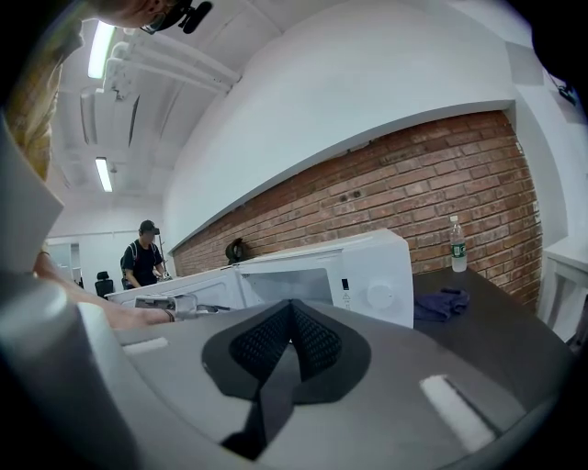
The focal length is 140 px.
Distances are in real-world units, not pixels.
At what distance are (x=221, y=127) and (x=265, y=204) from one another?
1011 millimetres

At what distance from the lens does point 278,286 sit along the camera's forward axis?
57.2cm

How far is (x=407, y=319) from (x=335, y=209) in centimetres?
63.5

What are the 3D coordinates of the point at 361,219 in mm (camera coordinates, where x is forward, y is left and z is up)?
(663, -340, 67)

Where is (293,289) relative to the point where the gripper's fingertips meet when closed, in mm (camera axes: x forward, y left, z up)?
(514, -2, -211)

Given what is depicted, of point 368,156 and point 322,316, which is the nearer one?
point 322,316

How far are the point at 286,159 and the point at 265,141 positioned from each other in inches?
9.71

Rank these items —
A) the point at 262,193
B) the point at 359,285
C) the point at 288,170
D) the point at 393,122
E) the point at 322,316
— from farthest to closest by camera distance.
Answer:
1. the point at 262,193
2. the point at 288,170
3. the point at 393,122
4. the point at 359,285
5. the point at 322,316

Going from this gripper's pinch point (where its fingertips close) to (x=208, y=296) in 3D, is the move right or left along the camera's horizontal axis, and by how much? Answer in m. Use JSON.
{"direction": "left", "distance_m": 0.232}

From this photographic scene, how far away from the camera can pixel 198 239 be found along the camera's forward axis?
6.006 feet

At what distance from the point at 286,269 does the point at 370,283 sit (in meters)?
0.18

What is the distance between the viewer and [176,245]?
233.2 centimetres

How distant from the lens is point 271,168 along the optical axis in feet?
2.60

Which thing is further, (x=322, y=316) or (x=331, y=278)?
(x=331, y=278)

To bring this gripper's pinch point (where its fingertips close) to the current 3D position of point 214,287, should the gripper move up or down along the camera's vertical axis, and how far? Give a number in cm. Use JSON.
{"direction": "down", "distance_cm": 10.2}

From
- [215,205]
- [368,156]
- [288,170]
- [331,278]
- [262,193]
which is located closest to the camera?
[331,278]

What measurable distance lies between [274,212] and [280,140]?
473mm

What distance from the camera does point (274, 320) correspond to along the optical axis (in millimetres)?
84

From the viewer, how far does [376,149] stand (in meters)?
0.59

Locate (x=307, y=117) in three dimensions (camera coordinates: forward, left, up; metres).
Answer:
(0.635, -0.070, 0.643)

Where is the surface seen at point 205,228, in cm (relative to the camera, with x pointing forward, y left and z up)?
(166.1, 118.5, 6.7)

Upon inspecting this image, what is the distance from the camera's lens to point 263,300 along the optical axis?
481 mm

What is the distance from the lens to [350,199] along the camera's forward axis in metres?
0.69

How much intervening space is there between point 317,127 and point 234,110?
3.263 feet

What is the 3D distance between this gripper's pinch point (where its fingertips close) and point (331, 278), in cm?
16.8

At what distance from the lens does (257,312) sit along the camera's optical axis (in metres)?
0.09

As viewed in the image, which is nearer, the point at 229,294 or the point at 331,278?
the point at 331,278
